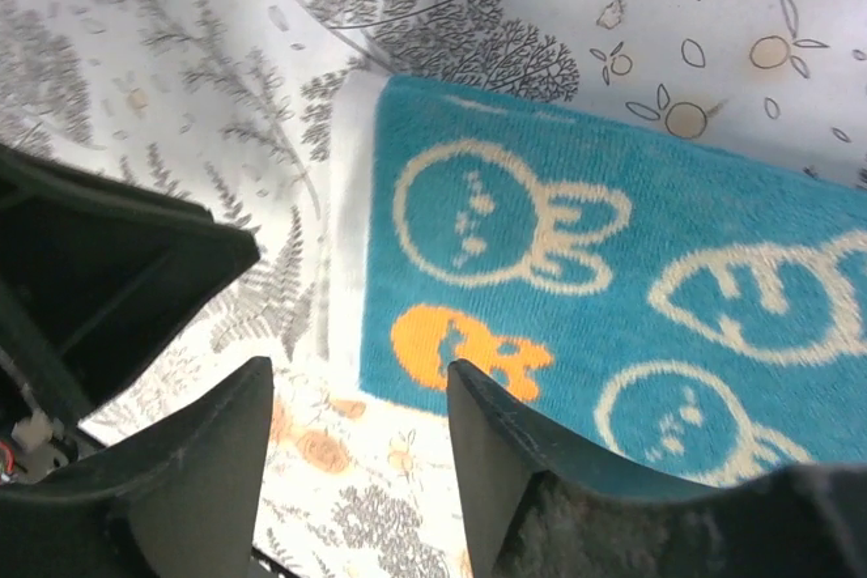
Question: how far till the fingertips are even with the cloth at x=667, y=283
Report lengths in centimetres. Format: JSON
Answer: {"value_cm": 2.8}

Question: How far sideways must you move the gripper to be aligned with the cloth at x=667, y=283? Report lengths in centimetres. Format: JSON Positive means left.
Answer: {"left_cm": -9.1}

